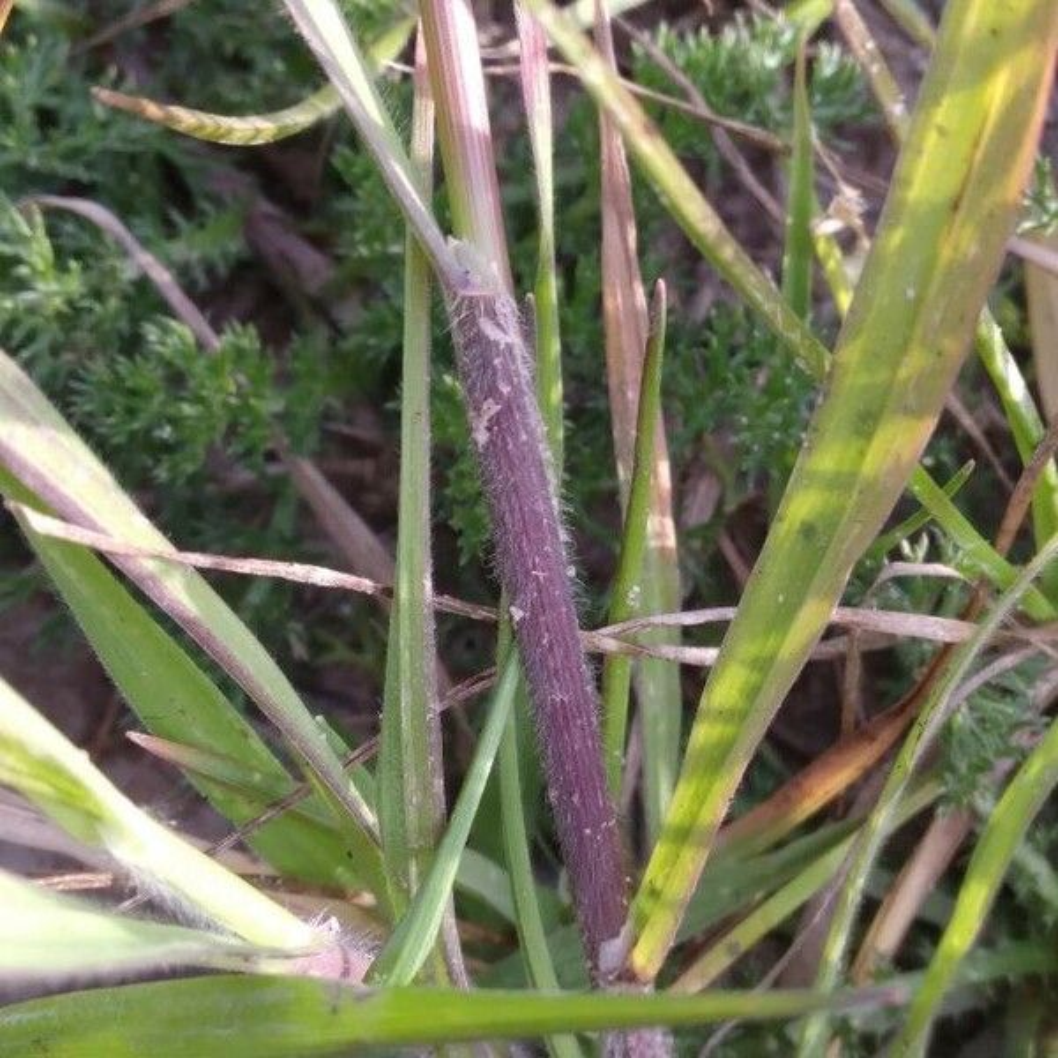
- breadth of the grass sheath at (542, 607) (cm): 0.5
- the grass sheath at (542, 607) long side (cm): 5.3
